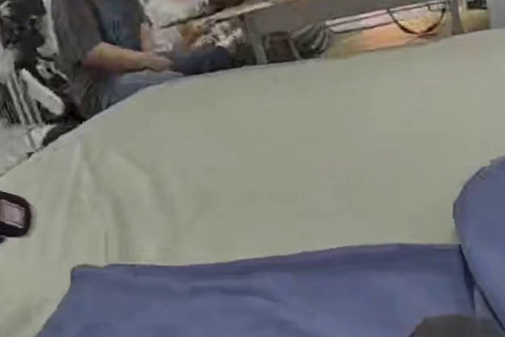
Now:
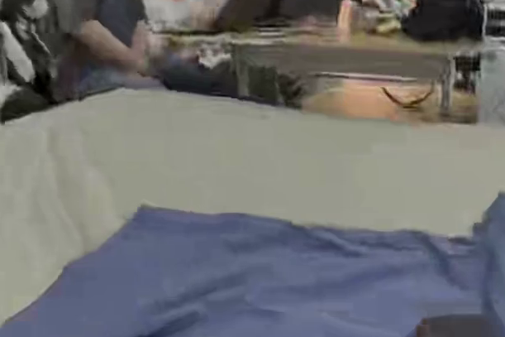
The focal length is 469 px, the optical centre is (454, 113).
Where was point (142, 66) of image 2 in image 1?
[161, 64]
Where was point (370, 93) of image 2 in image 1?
[386, 30]
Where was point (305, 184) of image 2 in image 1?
[320, 117]
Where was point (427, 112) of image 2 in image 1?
[441, 33]
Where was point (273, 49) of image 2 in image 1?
[277, 9]
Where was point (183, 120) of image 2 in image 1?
[205, 97]
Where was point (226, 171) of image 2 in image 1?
[247, 127]
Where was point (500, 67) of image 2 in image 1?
out of view
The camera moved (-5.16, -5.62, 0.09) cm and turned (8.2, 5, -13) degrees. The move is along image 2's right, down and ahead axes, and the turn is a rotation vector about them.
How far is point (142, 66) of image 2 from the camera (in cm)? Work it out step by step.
Match in image 1: (161, 64)
Lens distortion: too large to triangulate
Estimated depth: about 147.0 cm
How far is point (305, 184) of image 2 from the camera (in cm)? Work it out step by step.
Match in image 1: (320, 117)
Lens distortion: too large to triangulate
Estimated depth: about 71.2 cm
